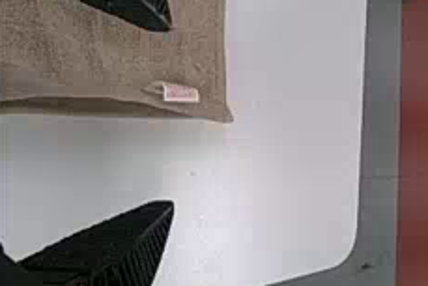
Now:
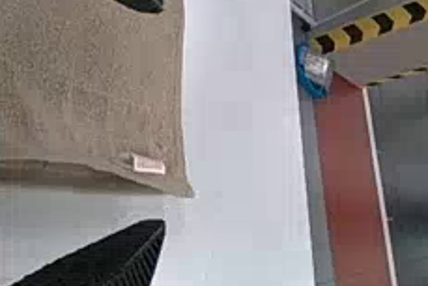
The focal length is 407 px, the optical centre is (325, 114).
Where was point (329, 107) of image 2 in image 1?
[419, 6]
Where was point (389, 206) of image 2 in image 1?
out of view
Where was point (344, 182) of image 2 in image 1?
[423, 85]
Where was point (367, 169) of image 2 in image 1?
out of view
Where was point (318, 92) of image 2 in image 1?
out of view
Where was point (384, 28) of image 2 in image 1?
out of view
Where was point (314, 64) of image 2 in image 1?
out of view
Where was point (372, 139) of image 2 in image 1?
out of view
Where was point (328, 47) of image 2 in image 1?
out of view
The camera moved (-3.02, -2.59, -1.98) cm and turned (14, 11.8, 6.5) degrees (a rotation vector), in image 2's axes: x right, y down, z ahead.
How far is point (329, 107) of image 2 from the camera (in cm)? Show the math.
Same point in image 1: (419, 6)
Lens distortion: small
Without the rotation = (419, 6) rotated by (-14, -11.8, -6.5) degrees = (325, 105)
Parallax in x = 325 − 329 = -4 px, too small to triangulate
Depth by eye ≈ 262.1 cm
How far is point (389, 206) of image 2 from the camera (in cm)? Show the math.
Same point in image 1: out of view, so can't triangulate
Depth by eye ≈ 317.3 cm
